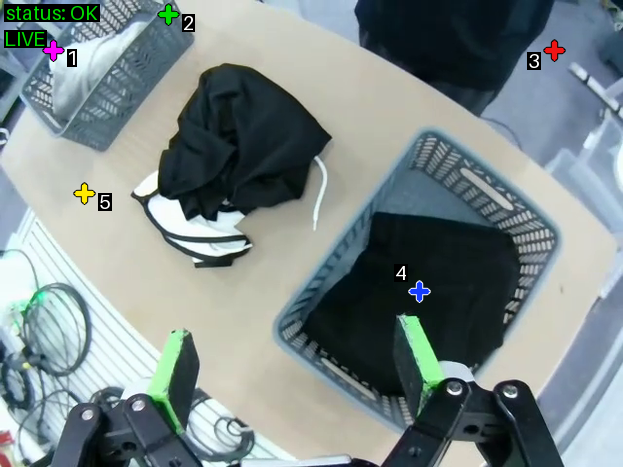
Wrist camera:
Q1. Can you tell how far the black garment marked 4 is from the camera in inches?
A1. Depth: 15.9 inches.

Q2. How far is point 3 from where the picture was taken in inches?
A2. Around 52.9 inches.

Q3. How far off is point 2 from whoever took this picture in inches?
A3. It's roughly 18.0 inches from the lens.

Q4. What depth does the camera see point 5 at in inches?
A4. Roughly 22.1 inches.

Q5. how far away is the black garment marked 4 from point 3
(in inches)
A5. Around 72.0 inches, point to point.

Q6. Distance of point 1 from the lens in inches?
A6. That's 18.9 inches.

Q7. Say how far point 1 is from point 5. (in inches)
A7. The distance is about 11.9 inches.

